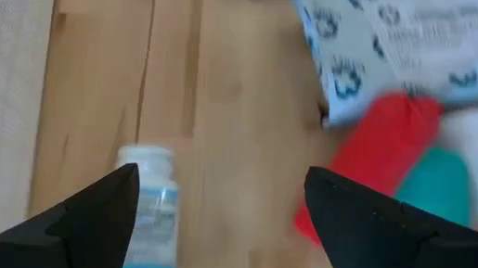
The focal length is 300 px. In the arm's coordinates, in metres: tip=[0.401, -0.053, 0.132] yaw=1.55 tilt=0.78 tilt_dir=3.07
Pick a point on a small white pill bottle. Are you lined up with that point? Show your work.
Small white pill bottle: pixel (151, 255)
Spot straight below the gripper: (201, 219)
Gap right in the picture ≈ -0.032 m
Gap up in the picture ≈ -0.026 m
Picture right, in the arm's axes = (cos(yaw), sin(yaw)) = (cos(1.55), sin(1.55)) = (0.021, 1.000)
Picture up, in the arm's axes = (-sin(yaw), cos(yaw)) = (-1.000, 0.021)
Move = gap right × picture right + gap up × picture up = -0.032 × (0.021, 1.000) + (-0.026) × (-1.000, 0.021) = (0.025, -0.033) m
Goal = tip + move = (0.401, -0.053) + (0.025, -0.033) = (0.426, -0.086) m
Length of the move = √(0.025² + (-0.033)²) = 0.041 m
Lined up (within 0.02 m)? 0.041 ≥ 0.02, so no
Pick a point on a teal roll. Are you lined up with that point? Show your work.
Teal roll: pixel (434, 187)
Spot straight below the gripper: (201, 219)
Gap right in the picture ≈ 0.146 m
Gap up in the picture ≈ 0.013 m
Picture right, in the arm's axes = (cos(yaw), sin(yaw)) = (cos(1.55), sin(1.55)) = (0.021, 1.000)
Picture up, in the arm's axes = (-sin(yaw), cos(yaw)) = (-1.000, 0.021)
Move = gap right × picture right + gap up × picture up = 0.146 × (0.021, 1.000) + 0.013 × (-1.000, 0.021) = (-0.010, 0.146) m
Goal = tip + move = (0.401, -0.053) + (-0.010, 0.146) = (0.391, 0.093) m
Length of the move = √((-0.010)² + 0.146²) = 0.146 m
Lined up (within 0.02 m)? 0.146 ≥ 0.02, so no
